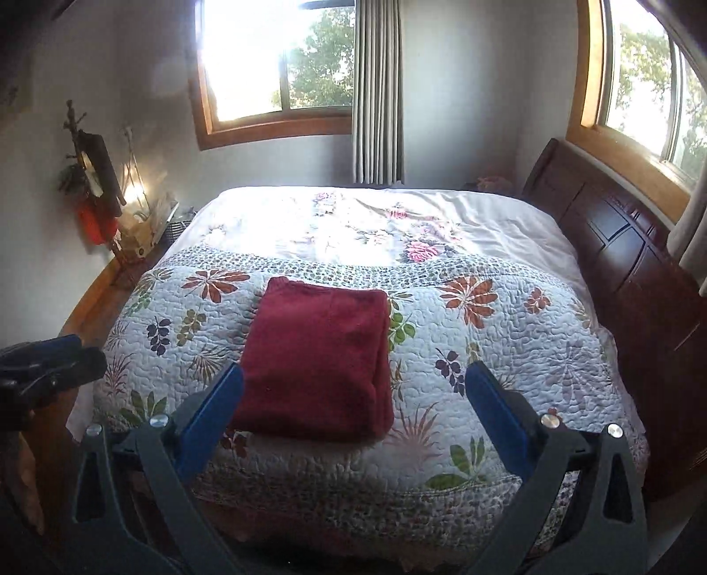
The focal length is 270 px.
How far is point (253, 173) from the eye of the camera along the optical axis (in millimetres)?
2095

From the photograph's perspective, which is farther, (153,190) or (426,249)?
(153,190)

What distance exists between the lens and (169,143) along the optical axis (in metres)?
1.871

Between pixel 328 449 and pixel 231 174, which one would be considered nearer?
pixel 328 449

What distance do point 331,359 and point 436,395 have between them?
19.2 centimetres

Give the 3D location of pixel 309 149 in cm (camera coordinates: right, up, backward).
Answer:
(-36.5, 112.5, -194.8)

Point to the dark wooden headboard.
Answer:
(619, 248)

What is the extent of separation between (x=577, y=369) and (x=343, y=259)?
849mm

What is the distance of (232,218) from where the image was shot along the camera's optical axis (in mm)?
1326

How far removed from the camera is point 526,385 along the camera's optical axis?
47.4 centimetres

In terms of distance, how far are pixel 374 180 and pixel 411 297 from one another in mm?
1623

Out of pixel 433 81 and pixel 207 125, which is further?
pixel 207 125

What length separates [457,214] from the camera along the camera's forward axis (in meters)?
1.206

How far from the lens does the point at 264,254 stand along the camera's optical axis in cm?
109.2

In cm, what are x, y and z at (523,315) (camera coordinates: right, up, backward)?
(40.5, -6.1, -56.5)

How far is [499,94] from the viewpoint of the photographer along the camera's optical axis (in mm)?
1423

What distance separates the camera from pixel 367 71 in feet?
4.493

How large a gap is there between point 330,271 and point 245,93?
207.9 centimetres
